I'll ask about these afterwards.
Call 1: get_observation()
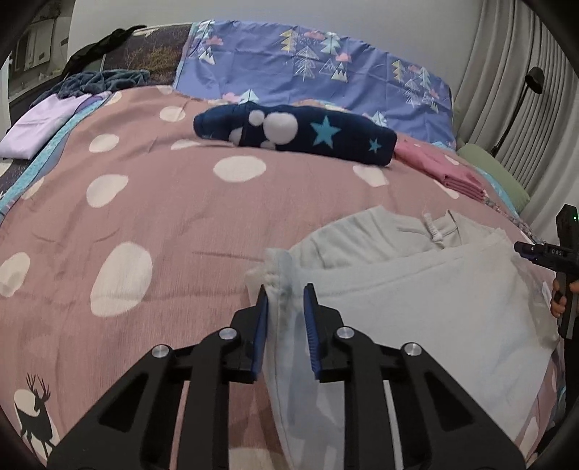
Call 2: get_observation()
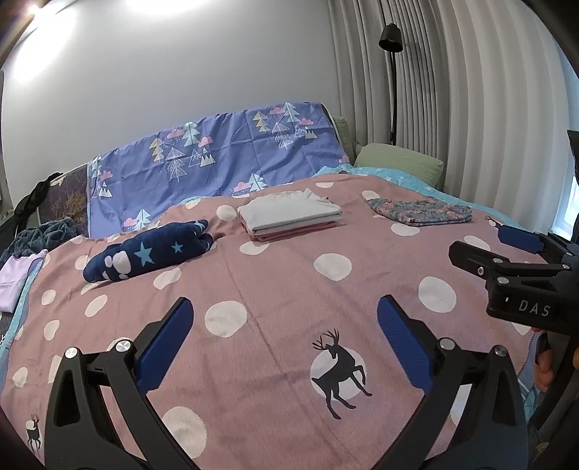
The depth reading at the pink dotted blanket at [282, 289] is 35.2 centimetres.
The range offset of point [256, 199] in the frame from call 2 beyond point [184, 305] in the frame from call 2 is 60.1 centimetres.
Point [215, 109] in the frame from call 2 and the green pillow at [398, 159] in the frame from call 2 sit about 107.1 centimetres from each other.
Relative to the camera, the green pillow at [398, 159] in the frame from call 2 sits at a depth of 100.9 centimetres.
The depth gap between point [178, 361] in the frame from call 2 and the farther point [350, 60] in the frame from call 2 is 93.4 centimetres.
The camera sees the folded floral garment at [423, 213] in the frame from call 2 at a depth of 49.3 centimetres.
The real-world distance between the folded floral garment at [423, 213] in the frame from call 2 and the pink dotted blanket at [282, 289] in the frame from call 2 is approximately 40.7 centimetres.
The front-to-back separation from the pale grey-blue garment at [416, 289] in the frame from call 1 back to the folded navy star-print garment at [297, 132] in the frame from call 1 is 18.3 centimetres.
